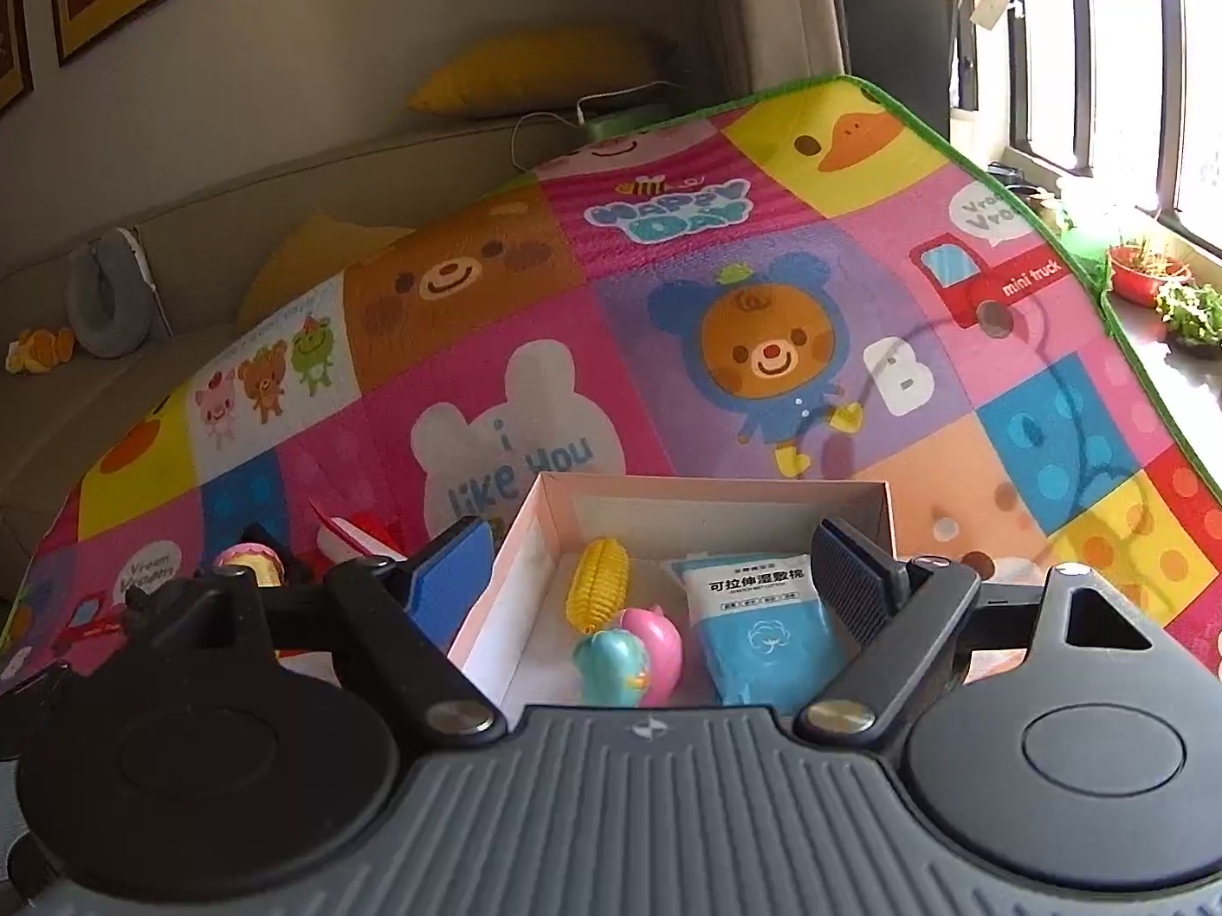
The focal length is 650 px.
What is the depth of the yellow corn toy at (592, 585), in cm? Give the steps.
Physical span ≈ 3.2 cm
Edge pixels: (570, 580), (627, 594)
Span in pixels = √((627 − 570)² + (594 − 580)²) = 59 px
Distance = focal length × physical span ÷ span in pixels = 650 × 3.2 ÷ 59 = 35.3 cm
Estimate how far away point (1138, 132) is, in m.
2.01
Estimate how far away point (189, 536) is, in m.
0.44
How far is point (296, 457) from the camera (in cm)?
45.5
